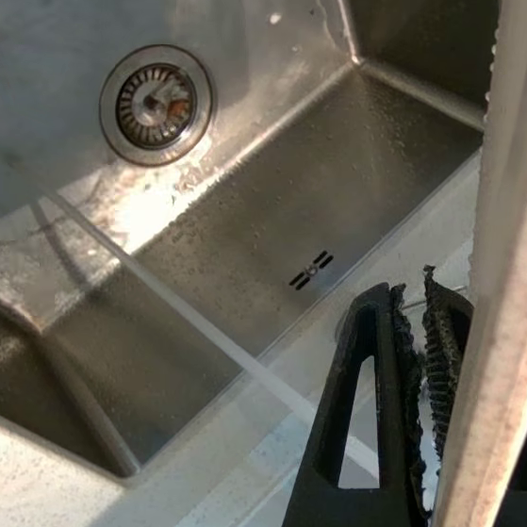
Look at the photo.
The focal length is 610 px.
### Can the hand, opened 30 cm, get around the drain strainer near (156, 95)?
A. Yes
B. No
A

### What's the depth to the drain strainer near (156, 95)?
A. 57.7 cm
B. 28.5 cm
A

